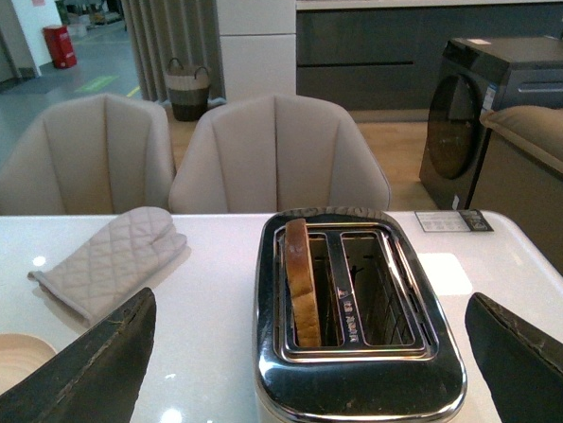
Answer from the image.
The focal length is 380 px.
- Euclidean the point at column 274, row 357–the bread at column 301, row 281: 61 mm
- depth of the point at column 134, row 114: 912 mm
